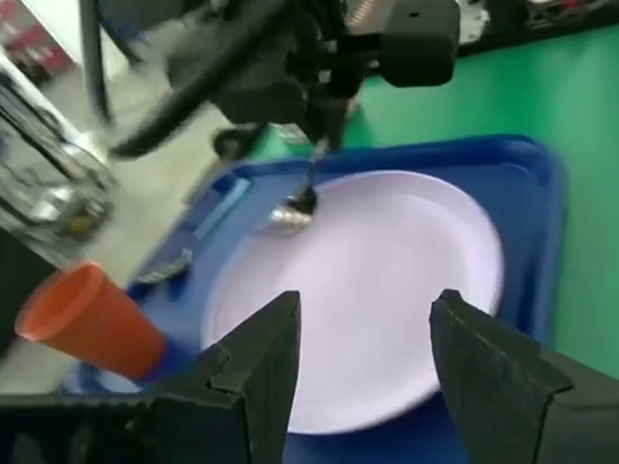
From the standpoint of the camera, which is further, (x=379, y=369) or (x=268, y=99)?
(x=379, y=369)

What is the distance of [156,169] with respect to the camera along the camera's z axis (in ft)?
11.57

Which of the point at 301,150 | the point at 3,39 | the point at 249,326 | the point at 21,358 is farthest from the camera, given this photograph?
the point at 3,39

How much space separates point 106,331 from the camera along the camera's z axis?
1.246 ft

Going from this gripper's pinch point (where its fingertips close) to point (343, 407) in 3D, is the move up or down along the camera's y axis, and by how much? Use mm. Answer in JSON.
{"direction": "down", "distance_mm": 102}

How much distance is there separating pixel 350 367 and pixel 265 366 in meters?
0.26

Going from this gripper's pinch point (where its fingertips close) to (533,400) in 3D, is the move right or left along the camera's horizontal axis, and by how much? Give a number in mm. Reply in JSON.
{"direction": "right", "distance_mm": 18}

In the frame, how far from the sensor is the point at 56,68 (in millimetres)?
5538

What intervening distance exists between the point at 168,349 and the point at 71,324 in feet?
0.34

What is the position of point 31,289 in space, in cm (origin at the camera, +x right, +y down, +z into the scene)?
(-168.3, 34.9, 258.5)

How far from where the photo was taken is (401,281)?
13.68 inches

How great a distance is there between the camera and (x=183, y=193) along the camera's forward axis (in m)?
3.00

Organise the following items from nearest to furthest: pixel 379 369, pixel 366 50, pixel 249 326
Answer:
pixel 249 326
pixel 366 50
pixel 379 369

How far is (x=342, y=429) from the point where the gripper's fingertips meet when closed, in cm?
18.1

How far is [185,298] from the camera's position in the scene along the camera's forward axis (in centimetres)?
48.2

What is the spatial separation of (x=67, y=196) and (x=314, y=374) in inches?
146.14

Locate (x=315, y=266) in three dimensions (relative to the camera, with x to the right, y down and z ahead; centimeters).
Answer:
(0.6, 3.3, 40.5)

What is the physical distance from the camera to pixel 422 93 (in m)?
0.56

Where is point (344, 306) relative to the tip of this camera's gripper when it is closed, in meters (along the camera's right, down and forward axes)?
(0.016, 0.044, 0.250)

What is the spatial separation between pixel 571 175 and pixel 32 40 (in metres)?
6.57

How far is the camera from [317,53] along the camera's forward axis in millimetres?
227

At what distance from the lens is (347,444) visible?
28.1 centimetres

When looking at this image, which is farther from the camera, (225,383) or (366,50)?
(366,50)

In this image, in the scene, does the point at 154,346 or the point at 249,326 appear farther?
the point at 154,346

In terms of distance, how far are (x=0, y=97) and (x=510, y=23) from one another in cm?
379.1

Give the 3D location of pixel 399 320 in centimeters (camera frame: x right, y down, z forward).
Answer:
(7.0, 6.9, 32.3)

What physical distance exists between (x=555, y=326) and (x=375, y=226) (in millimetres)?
176
